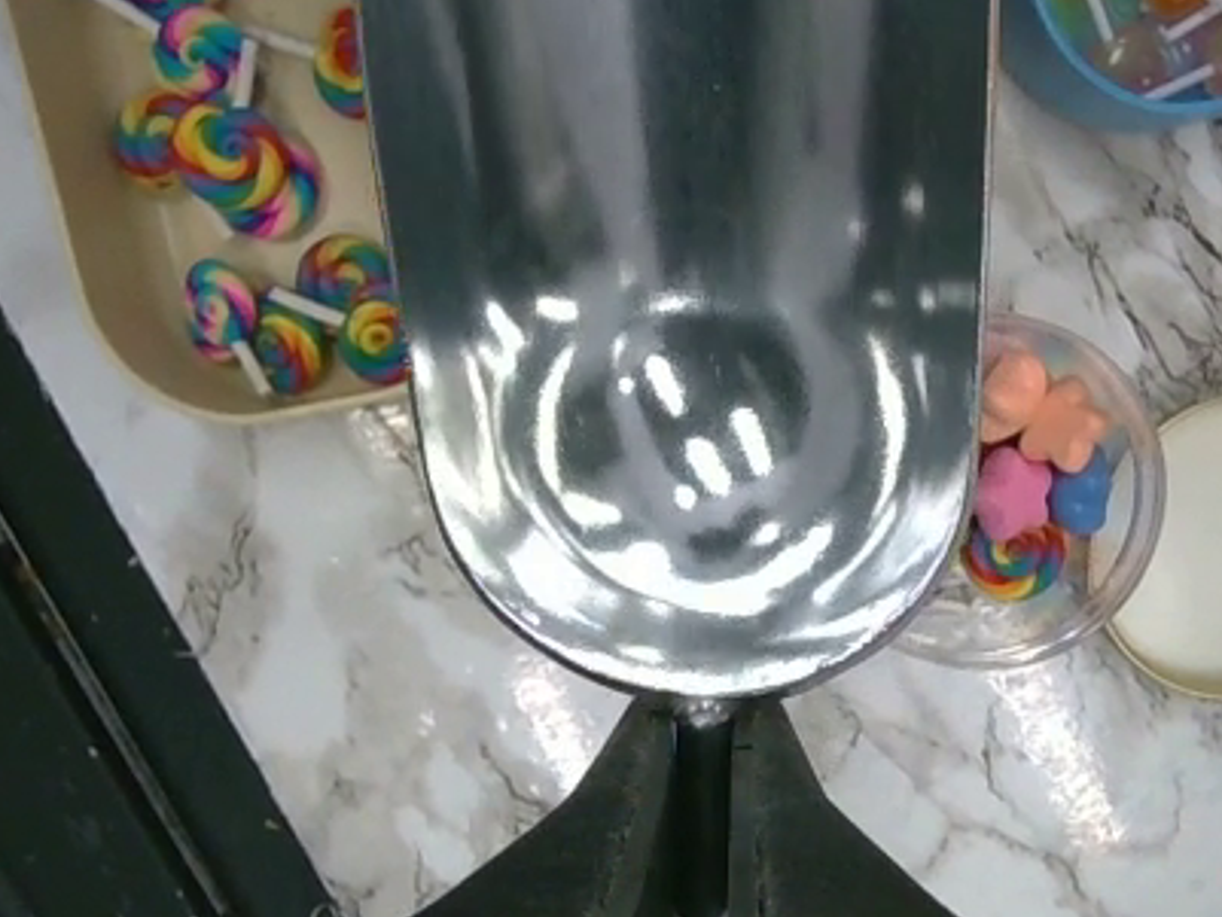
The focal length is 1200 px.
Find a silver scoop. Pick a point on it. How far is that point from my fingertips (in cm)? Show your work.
Where the fingertips would meet: pixel (711, 728), depth ≈ 14.9 cm
Silver scoop: pixel (681, 62), depth ≈ 11.6 cm
Forward = object depth − fingertip depth = 11.6 − 14.9 = -3.3 cm
Right of the fingertips ≈ -0.2 cm
Down from the fingertips ≈ -6.9 cm
Distance = √(forward² + right² + down²) = √((-3.3)² + (-0.2)² + (-6.9)²) = 7.7 cm
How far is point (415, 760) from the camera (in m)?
0.342
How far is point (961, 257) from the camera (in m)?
0.121
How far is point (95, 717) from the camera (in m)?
0.342
